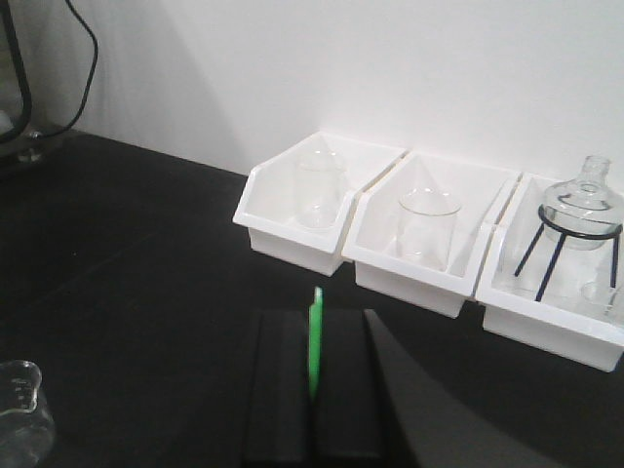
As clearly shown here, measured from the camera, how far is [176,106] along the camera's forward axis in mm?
938

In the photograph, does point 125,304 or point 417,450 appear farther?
point 125,304

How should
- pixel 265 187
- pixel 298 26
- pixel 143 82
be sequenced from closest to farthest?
pixel 265 187, pixel 298 26, pixel 143 82

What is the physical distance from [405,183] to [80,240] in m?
0.47

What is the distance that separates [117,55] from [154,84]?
0.331 feet

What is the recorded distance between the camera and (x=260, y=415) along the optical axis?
3.06 inches

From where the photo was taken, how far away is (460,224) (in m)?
0.66

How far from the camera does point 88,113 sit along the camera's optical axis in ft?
3.54

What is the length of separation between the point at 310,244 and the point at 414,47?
314mm

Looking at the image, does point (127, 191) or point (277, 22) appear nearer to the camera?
point (277, 22)

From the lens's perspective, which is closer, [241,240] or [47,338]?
[47,338]

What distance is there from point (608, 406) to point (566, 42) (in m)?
0.41

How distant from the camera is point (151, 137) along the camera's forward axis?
39.76 inches

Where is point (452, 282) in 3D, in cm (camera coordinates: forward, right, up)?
(52.3, 15.3, -6.8)

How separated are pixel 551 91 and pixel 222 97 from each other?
534 mm

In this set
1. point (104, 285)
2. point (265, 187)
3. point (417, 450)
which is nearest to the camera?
point (417, 450)

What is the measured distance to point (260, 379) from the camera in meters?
0.09

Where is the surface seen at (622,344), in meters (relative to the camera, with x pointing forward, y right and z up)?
(0.456, 0.292, -0.117)

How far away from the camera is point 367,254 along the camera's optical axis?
0.57 meters

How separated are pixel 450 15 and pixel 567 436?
19.77 inches

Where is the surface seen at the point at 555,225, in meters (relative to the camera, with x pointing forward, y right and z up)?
(0.502, 0.252, -0.006)

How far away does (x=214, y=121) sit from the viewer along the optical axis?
35.64 inches

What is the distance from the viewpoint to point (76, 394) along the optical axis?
46.2cm
